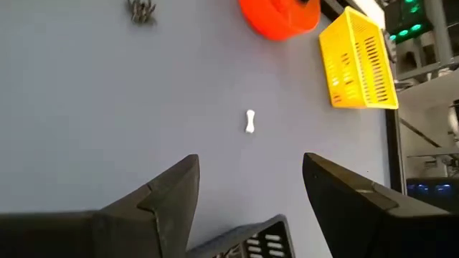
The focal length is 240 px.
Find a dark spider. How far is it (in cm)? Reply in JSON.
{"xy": [142, 11], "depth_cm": 21.2}
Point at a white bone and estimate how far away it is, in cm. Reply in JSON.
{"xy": [250, 121], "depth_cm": 25.9}
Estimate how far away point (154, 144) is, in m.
0.20
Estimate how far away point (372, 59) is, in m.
0.41
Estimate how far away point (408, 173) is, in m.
2.62
